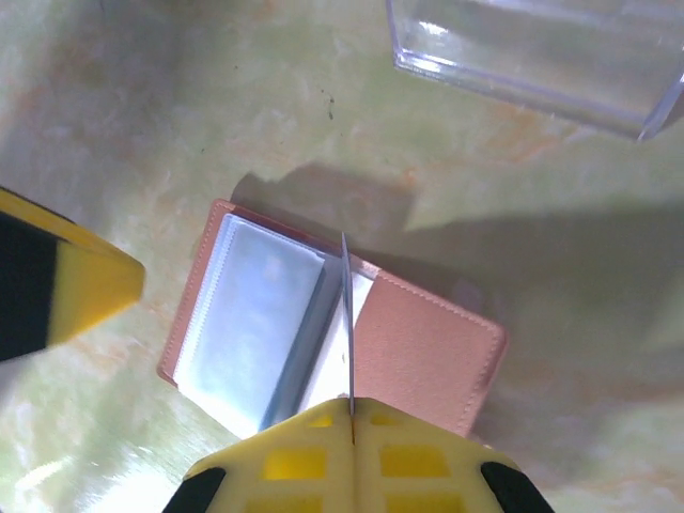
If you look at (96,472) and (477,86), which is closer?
(477,86)

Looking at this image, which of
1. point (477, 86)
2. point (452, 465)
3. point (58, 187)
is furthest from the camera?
point (58, 187)

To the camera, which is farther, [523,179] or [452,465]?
[523,179]

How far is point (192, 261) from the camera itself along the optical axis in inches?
9.09

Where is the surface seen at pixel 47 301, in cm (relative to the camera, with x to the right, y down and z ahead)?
(-9.2, 1.4, 12.8)

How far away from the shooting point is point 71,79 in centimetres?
27.9

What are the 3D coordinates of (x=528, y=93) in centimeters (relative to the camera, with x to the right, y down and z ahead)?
(7.2, -6.4, 16.2)

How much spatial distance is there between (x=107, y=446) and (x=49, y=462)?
2.36 inches

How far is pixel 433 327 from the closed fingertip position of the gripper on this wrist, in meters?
0.071

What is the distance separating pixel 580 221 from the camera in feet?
0.507

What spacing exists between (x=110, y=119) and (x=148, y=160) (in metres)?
0.046

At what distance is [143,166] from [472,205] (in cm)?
19.3

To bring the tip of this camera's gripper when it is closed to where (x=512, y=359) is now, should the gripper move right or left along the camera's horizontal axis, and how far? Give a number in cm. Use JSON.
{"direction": "right", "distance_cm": 6.4}

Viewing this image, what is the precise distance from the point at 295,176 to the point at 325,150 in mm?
20

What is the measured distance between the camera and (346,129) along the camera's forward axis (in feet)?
0.639

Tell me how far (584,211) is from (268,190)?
0.141 m

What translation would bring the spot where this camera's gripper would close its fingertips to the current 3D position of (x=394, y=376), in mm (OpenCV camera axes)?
(18, 10, 70)

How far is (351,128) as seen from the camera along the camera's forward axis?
0.194 m

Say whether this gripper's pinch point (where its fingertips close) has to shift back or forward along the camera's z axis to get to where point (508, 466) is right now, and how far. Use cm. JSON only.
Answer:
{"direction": "back", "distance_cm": 3.0}

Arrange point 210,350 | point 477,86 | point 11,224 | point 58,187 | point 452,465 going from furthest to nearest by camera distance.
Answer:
point 58,187 → point 210,350 → point 477,86 → point 11,224 → point 452,465

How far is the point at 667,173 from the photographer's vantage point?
0.144m

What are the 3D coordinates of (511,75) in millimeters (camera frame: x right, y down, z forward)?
(66, -73, 165)

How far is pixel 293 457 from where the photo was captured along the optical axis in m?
0.071

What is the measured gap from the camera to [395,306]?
0.166 metres

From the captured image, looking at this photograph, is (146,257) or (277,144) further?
(146,257)

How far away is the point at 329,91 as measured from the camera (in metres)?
0.199
